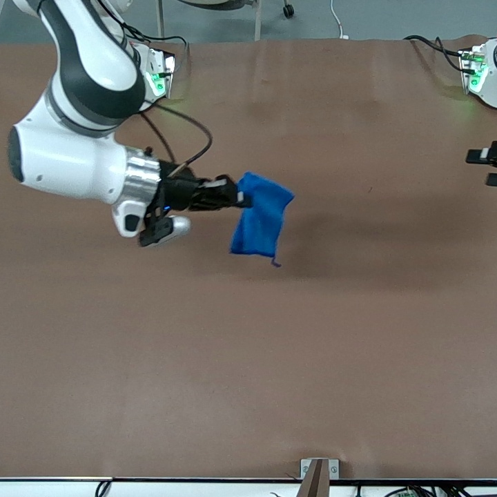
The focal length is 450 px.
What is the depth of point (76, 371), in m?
1.053
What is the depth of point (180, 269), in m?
1.141
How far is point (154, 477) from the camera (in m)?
0.973
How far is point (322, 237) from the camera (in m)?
1.152
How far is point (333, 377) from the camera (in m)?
1.037
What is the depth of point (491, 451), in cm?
97.5
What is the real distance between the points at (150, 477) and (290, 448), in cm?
30.8
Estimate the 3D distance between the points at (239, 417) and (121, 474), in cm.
27.4
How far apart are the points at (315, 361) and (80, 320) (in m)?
0.580
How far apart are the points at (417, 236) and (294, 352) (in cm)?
42.5
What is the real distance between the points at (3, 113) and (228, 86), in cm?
66.0
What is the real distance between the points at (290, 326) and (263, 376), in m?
0.132
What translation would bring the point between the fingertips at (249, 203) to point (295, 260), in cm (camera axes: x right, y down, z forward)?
7.0, 11.3, 30.1
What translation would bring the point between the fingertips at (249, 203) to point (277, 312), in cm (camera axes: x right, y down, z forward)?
2.9, 23.8, 27.3
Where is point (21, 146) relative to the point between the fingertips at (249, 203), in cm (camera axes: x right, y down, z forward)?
-24.1, -4.2, -27.1
